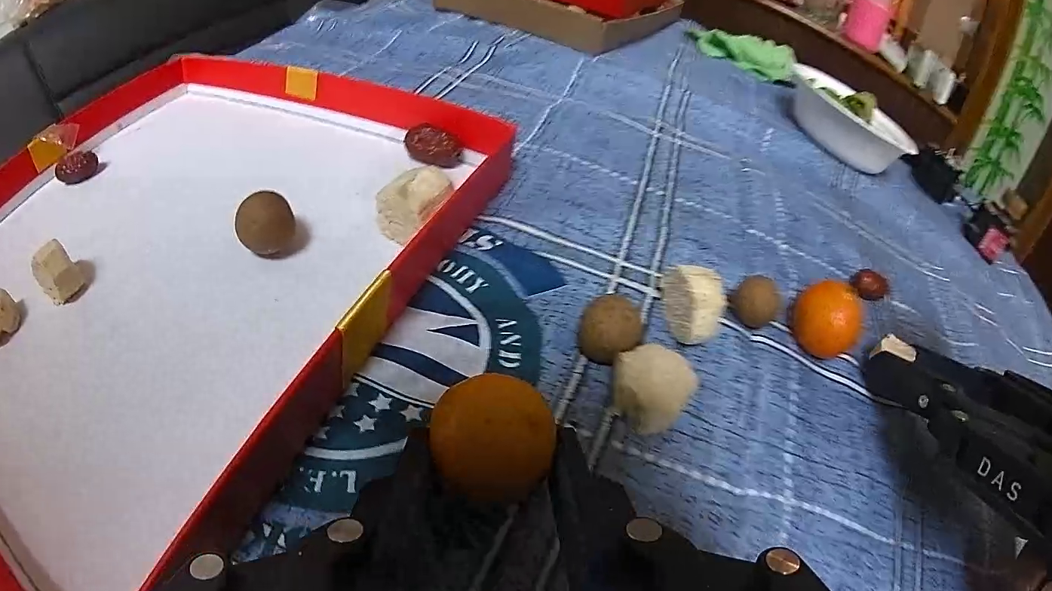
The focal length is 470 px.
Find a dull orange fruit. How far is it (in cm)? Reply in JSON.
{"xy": [492, 439], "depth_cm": 10.5}
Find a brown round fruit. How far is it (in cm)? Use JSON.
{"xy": [263, 224], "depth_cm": 15.0}
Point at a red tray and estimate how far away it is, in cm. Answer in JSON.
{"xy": [427, 114], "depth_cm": 21.8}
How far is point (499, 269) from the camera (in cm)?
18.2
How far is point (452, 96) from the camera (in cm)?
27.7
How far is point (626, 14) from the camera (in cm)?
36.9
